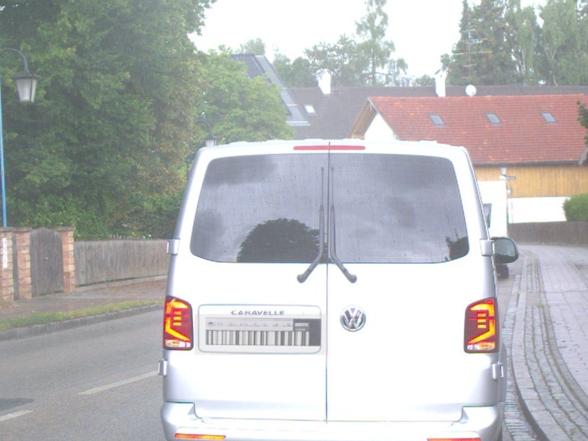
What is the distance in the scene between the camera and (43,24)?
4163 centimetres

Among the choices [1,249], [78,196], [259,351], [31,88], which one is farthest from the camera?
[78,196]

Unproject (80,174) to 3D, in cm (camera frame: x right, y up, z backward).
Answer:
(-460, 98, -4013)

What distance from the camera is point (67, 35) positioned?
3959 cm

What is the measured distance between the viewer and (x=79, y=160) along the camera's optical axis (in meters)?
40.3

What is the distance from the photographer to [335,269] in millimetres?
9596

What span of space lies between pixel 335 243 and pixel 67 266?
99.4 feet

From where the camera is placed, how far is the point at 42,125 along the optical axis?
41.5m

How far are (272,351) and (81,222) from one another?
32.1m

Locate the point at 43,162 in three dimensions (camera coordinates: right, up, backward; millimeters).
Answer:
(-5293, 1222, -39279)

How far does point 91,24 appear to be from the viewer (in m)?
39.5

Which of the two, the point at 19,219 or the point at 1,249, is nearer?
the point at 1,249

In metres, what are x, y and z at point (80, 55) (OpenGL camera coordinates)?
(-4.41, 3.38, -38.49)

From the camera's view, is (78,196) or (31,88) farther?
(78,196)

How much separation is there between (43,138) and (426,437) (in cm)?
3118

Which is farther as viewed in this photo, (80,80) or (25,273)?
(80,80)

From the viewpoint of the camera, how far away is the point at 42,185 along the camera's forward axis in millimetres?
39073

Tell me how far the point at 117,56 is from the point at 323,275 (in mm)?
31095

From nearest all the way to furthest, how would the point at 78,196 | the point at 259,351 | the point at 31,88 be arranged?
the point at 259,351 → the point at 31,88 → the point at 78,196

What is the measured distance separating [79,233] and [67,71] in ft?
12.8

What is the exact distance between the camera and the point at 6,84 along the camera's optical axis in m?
39.0

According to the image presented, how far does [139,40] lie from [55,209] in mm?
4545

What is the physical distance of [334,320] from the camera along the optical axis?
9.54m
